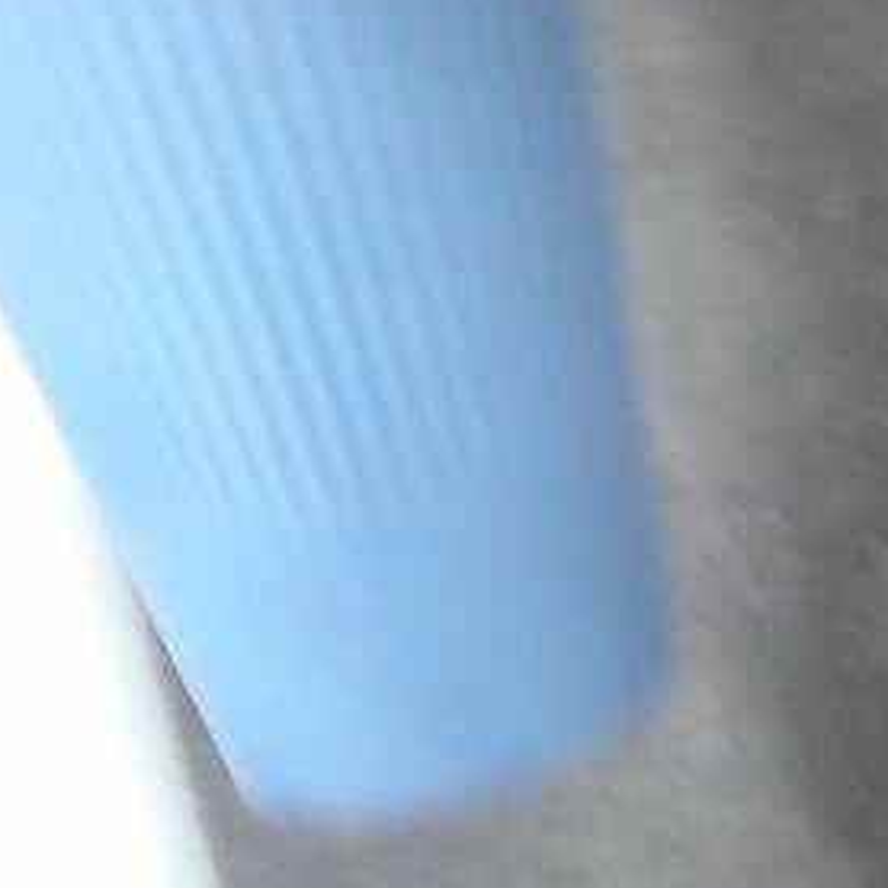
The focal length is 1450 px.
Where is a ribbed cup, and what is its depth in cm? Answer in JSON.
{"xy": [222, 24], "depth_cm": 11.5}
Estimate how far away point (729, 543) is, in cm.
34.5
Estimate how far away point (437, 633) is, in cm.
14.6
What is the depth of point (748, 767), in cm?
32.0
